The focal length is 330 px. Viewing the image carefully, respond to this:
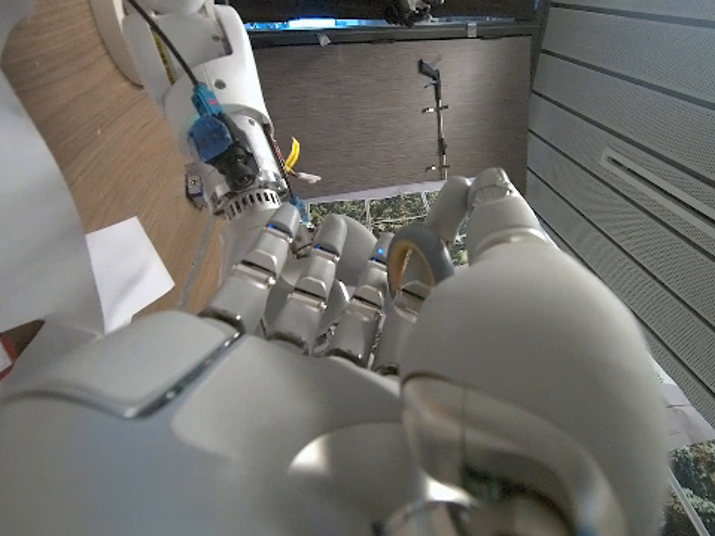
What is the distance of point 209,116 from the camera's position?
0.213m

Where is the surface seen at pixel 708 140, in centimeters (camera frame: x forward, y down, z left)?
(105.9, -41.4, -123.4)

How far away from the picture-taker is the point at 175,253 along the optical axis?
517 mm

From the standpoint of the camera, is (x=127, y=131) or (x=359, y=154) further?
(x=359, y=154)

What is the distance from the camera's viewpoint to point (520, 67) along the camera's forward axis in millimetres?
1897

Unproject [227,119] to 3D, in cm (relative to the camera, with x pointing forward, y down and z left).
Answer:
(21.5, -8.4, 7.8)

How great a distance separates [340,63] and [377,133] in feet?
1.207

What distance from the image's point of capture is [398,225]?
3.375 feet

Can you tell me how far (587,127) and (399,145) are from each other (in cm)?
98.4

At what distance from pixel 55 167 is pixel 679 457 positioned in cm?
78.3

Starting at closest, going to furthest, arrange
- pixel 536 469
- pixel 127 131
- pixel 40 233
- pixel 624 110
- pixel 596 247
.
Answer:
pixel 536 469, pixel 40 233, pixel 127 131, pixel 624 110, pixel 596 247

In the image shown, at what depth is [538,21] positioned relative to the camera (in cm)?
183.1

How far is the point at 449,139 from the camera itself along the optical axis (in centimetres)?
198.1

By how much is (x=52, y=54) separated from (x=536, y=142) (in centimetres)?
227.8

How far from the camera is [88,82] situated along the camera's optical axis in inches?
15.24

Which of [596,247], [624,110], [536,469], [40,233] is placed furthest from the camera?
[596,247]

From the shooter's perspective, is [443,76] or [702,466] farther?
[443,76]

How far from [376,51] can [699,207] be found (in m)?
1.575

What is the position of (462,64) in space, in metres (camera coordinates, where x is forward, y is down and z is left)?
(1.844, -1.053, -0.598)

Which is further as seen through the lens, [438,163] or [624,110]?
[438,163]

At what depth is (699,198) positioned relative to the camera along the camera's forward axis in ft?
3.634

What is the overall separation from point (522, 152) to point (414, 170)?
74.0 centimetres

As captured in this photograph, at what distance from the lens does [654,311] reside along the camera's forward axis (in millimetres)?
1331
